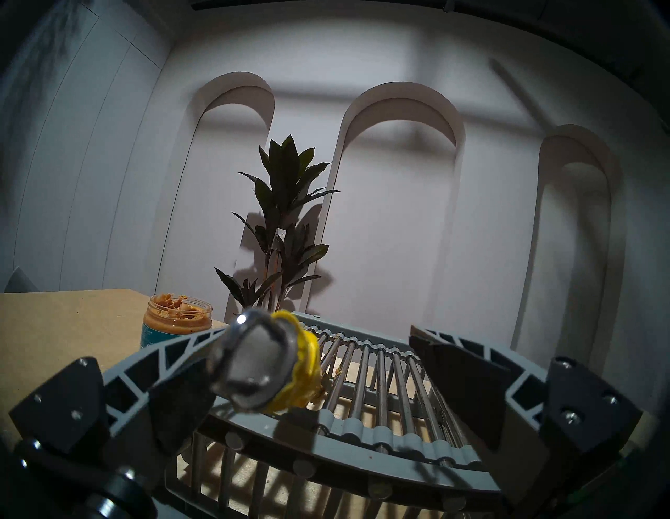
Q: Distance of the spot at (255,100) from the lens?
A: 194 centimeters
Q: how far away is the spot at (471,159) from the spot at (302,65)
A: 134 centimeters
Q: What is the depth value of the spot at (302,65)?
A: 170 centimeters
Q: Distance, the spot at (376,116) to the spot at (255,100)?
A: 98 centimeters
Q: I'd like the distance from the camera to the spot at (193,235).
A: 195 centimeters
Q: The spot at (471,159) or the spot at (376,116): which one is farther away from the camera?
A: The spot at (376,116)
